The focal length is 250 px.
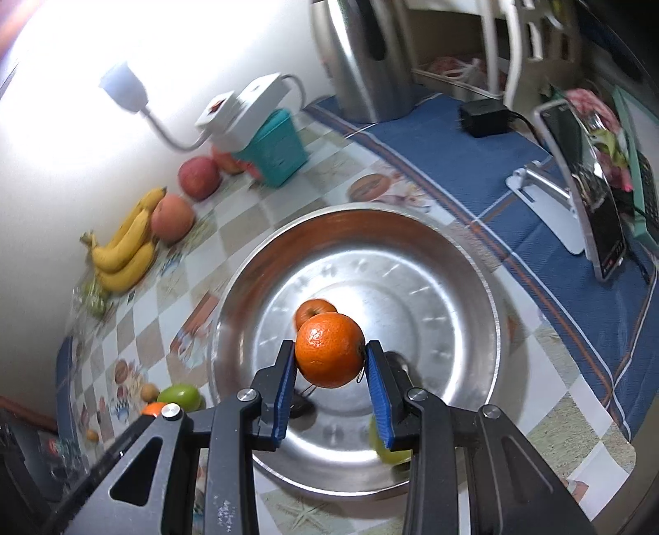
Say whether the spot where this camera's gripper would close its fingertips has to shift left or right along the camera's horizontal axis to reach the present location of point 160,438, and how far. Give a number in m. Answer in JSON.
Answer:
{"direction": "left", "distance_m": 0.052}

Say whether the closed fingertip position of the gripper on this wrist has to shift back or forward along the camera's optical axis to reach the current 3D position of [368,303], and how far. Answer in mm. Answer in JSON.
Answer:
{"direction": "forward", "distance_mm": 82}

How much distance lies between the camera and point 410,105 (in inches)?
12.15

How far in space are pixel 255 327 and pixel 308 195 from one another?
16.6cm

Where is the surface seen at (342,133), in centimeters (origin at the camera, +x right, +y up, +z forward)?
(2.1, 22.5, 33.3)

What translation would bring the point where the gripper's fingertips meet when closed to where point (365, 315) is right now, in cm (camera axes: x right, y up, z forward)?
(3.0, 1.0, 7.8)

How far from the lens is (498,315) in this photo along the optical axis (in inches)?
5.46

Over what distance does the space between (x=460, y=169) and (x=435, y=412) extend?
0.882ft

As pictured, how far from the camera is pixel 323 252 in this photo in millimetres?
239

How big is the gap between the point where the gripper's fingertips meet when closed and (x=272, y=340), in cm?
10.9

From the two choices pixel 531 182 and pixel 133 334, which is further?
pixel 133 334

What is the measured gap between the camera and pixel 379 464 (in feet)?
0.473

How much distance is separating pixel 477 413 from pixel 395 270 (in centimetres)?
15.8

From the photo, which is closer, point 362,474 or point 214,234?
point 362,474

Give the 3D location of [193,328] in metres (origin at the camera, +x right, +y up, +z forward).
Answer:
(-0.156, -0.053, 0.262)

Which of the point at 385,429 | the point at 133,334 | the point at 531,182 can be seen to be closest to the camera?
the point at 385,429

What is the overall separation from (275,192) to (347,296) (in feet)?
0.602

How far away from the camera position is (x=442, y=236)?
0.585 feet

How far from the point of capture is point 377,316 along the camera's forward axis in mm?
204

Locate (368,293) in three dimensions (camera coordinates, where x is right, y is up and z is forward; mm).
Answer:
(34, -9, 215)

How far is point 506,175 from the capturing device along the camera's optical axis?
0.709ft

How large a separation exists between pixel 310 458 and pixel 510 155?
387 mm

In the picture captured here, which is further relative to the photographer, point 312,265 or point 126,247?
point 126,247

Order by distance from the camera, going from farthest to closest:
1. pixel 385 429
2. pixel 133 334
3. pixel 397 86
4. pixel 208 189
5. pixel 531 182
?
1. pixel 208 189
2. pixel 133 334
3. pixel 397 86
4. pixel 531 182
5. pixel 385 429

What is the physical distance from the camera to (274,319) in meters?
0.232

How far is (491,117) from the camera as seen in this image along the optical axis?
0.225 m

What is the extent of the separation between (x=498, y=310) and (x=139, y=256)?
1.555ft
